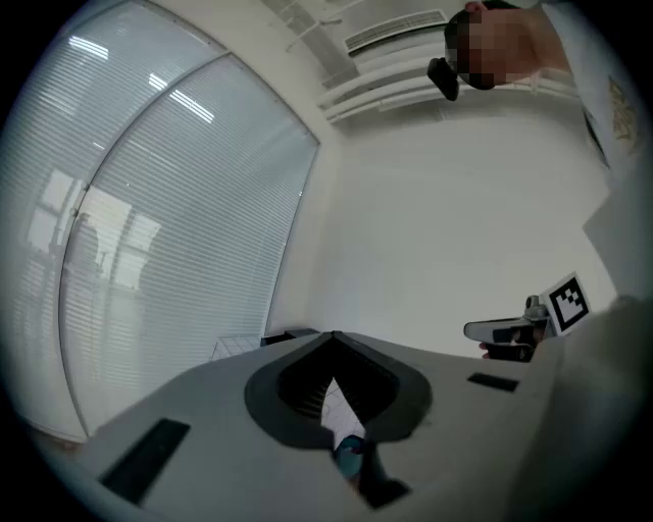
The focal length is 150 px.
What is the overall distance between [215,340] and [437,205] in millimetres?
1465

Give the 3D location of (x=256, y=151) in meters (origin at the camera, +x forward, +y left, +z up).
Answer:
(0.758, 0.424, 0.649)

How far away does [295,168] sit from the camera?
101.7 cm

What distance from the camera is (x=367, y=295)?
2.934 ft

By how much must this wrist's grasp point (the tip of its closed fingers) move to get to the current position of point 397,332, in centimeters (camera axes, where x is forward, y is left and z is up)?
(63.2, -36.6, -33.9)

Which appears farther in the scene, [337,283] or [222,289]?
[337,283]

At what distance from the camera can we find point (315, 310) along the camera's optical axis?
104.7 cm

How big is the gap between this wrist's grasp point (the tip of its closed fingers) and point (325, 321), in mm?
936

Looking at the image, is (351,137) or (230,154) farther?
(351,137)

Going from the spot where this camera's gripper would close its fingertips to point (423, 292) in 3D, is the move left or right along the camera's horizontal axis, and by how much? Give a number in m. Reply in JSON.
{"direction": "right", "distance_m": 0.508}

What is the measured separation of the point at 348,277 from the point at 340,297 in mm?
138

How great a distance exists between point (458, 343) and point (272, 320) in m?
1.027

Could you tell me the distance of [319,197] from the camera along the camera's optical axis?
47.81 inches

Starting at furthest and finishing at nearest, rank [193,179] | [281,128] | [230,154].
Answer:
1. [281,128]
2. [230,154]
3. [193,179]

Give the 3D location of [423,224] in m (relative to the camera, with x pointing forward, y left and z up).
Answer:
(0.840, -0.586, 0.216)

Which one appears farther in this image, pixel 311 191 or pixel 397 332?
pixel 311 191

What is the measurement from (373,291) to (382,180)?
2.787 feet

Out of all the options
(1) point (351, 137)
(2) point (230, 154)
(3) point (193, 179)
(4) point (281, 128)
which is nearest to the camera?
(3) point (193, 179)

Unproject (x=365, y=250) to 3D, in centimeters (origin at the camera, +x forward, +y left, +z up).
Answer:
(99.3, -25.0, 6.5)

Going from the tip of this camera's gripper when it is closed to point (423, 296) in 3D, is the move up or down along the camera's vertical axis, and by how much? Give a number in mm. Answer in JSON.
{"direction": "down", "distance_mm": 140}

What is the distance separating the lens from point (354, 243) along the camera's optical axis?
1.056 metres

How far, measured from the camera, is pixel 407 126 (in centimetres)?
113.3

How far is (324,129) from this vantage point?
123.3 centimetres

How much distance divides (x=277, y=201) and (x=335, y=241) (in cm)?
50.1

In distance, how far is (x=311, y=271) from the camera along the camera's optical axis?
1.155 m

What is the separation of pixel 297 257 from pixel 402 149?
1269 millimetres

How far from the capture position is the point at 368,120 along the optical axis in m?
1.469
